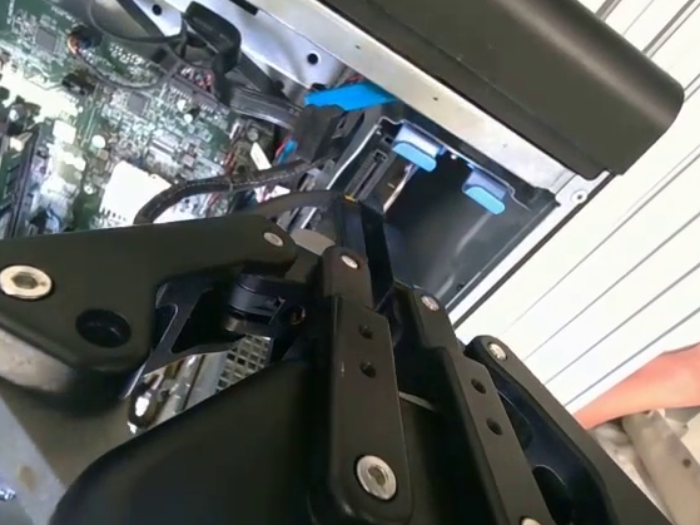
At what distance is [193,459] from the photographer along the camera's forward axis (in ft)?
0.209

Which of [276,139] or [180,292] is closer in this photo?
[180,292]

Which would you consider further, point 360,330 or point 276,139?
point 276,139

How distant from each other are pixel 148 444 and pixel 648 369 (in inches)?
24.86

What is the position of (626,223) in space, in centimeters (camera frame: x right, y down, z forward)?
(20.0, -2.8, 35.7)

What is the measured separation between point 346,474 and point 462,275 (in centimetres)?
16.5

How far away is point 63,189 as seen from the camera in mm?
348

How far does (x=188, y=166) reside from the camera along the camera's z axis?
33.4 centimetres

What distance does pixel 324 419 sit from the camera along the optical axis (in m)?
0.073

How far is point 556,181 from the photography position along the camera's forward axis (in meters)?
0.167

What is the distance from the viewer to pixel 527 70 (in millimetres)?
146

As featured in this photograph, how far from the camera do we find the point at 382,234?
15.2 cm

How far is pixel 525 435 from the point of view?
0.348ft

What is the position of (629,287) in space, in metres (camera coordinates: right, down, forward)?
(0.220, 0.020, 0.391)

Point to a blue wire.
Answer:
(346,93)

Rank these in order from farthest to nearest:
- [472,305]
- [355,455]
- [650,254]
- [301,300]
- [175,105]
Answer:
[650,254]
[175,105]
[472,305]
[301,300]
[355,455]

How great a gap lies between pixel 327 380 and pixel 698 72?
0.330 m

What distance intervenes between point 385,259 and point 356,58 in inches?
2.39
